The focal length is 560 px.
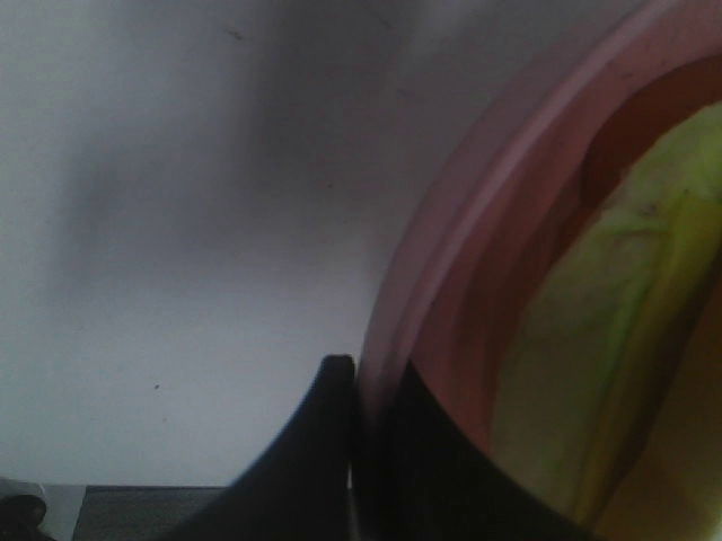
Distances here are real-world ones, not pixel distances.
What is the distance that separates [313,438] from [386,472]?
1.7 cm

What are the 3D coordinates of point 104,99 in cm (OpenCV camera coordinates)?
(-6.8, -4.0, 15.1)

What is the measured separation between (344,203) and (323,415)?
109 millimetres

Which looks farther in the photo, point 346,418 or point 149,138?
point 149,138

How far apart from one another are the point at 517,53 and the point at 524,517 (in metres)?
0.162

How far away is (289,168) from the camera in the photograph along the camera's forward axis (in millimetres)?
178

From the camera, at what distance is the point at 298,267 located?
0.633ft

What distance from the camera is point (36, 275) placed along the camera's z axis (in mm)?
164

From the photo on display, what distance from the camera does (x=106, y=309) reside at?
176 mm

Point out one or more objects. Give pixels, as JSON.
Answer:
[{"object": "pink plate", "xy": [474, 225]}]

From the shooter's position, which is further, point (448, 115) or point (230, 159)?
point (448, 115)

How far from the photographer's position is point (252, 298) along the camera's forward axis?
0.628 feet

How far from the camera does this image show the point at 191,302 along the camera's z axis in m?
0.185

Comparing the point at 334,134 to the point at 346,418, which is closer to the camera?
the point at 346,418

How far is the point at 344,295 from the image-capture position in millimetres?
205

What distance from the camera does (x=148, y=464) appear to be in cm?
20.5

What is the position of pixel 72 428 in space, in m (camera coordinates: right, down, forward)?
(-0.095, 0.060, 0.189)

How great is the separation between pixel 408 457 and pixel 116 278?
0.126 m
